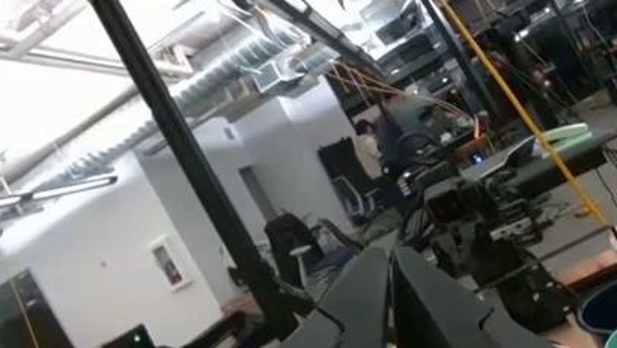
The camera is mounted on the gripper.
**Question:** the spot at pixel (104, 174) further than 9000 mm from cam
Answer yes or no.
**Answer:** no

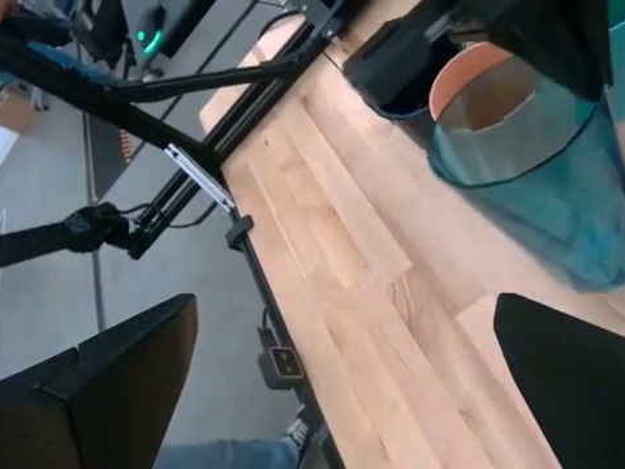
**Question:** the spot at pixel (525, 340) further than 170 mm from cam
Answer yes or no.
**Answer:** no

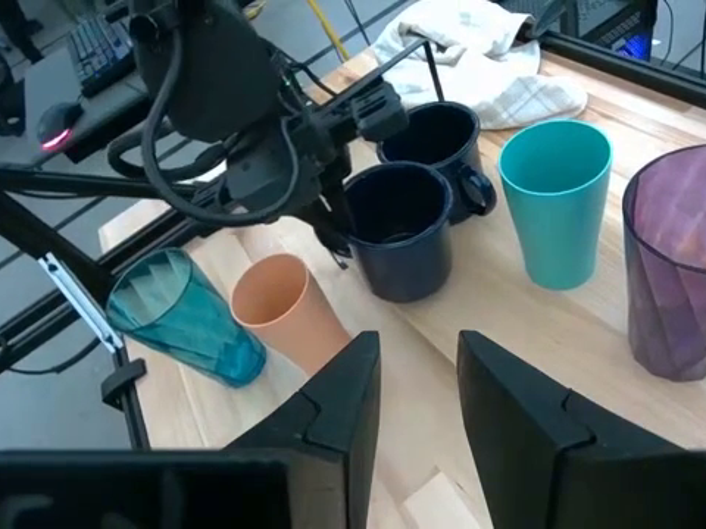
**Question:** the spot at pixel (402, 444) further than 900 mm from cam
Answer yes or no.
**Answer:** no

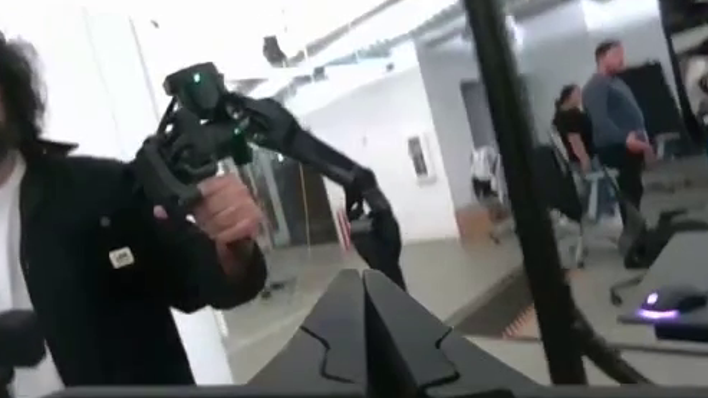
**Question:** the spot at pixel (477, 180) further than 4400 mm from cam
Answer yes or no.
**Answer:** yes

